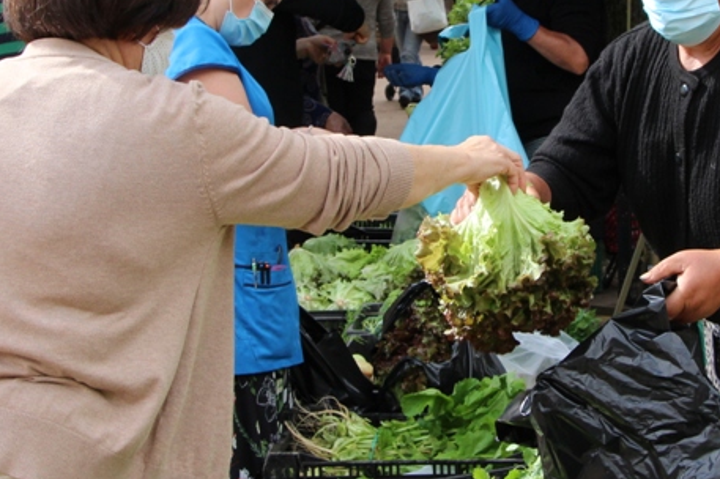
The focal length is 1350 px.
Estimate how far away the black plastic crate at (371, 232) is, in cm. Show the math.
Edge pixels: (341, 232), (395, 220)
True size ≈ 28.4 cm
Apparent size = √((395 − 341)² + (232 − 220)²) = 55 px
Depth = focal length × true size / apparent size = 1350 × 28.4 / 55 = 697.1 cm
